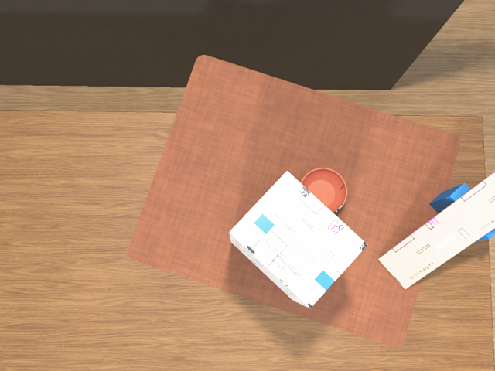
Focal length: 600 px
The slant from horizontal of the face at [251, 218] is 0 degrees.
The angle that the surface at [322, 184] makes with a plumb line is 88 degrees.
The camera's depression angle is 82 degrees.
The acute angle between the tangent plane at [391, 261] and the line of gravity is 51 degrees.
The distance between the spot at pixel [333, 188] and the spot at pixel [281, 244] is 30.2 cm.
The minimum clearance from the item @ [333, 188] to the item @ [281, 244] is 1.6 cm.
